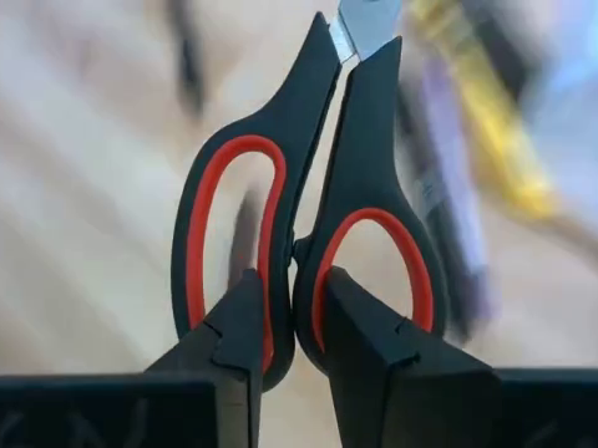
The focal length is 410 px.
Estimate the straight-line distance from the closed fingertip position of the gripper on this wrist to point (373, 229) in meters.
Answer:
0.107

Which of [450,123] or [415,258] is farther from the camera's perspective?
[450,123]

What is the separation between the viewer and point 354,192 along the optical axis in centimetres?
9.2

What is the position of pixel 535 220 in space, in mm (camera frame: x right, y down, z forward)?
(109, -1, 199)

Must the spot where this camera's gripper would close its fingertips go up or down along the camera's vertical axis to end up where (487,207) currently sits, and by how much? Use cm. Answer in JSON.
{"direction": "up", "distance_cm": 2.7}

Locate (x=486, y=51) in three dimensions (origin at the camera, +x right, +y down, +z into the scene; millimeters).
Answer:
(98, -91, 222)

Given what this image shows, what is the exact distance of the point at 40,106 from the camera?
0.863ft

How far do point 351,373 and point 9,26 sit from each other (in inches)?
14.10

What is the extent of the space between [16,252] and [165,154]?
115mm

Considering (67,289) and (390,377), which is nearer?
(390,377)

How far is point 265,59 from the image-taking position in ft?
0.794

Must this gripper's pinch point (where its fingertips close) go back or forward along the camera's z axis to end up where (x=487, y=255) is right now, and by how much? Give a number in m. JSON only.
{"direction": "forward", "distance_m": 0.089}

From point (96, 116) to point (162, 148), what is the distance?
0.057 metres

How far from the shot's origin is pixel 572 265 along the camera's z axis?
19.2cm

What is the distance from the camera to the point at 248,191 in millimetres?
224

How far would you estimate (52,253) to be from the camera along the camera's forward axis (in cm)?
23.6

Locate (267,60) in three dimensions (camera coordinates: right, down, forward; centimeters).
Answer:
(-1.9, -9.8, 24.2)

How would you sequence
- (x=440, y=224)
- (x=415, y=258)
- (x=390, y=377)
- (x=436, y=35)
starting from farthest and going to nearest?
(x=436, y=35), (x=440, y=224), (x=415, y=258), (x=390, y=377)

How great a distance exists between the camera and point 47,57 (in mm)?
272

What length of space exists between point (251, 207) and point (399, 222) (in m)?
0.136

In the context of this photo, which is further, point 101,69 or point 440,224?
point 101,69

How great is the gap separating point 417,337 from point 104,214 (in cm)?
21.7

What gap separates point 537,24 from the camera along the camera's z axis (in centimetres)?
22.1

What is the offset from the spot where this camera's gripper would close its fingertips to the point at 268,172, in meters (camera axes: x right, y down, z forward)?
(-0.017, -0.048, 0.115)

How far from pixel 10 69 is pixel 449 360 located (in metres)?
0.344

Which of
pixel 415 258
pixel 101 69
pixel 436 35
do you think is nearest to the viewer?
pixel 415 258

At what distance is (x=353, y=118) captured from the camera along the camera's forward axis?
93 millimetres
